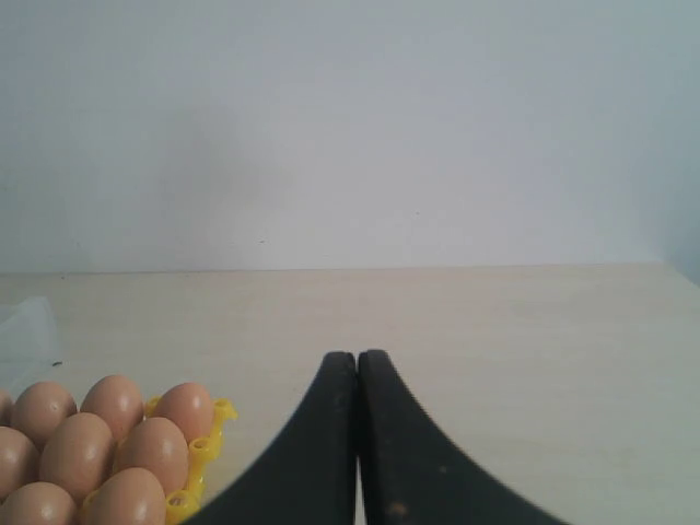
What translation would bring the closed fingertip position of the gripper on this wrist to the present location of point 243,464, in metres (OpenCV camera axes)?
(-0.082, 0.137, 0.295)

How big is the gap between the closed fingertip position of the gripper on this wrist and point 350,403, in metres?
0.026

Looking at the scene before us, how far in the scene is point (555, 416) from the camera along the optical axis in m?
0.458

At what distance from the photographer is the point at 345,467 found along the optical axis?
2.98 inches

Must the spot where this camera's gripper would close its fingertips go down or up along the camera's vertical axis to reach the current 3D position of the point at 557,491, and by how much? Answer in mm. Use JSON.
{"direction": "down", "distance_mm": 144}

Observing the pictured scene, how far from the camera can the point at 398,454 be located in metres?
0.077

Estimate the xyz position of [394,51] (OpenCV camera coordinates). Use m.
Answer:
(0.052, -0.215, 0.613)

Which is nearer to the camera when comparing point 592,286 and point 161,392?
point 161,392

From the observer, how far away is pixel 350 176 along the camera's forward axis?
676mm

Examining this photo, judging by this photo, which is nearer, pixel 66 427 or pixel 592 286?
pixel 66 427

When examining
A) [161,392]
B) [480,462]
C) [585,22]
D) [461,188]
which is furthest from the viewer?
[461,188]

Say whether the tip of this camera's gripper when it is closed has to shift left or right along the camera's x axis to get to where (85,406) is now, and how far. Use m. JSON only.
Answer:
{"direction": "left", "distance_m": 0.189}

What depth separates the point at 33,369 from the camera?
511 mm

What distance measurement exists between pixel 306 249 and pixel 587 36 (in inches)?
16.41

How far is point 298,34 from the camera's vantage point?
0.606 metres

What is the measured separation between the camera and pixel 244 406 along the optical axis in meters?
0.478

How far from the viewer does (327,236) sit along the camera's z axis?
2.338ft

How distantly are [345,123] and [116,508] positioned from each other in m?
0.472

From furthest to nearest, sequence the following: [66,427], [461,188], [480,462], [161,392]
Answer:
[461,188]
[161,392]
[480,462]
[66,427]

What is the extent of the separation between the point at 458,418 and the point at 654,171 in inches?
16.74

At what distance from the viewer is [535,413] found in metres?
0.460

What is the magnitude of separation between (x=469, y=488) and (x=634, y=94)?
0.676 m

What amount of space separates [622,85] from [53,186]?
0.699m

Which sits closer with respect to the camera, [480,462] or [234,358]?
[480,462]

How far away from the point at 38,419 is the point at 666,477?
0.450 metres

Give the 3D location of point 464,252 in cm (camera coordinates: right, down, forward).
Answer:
(15.5, 1.4, 72.0)

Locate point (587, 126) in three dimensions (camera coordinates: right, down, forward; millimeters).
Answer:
(285, -137, 646)
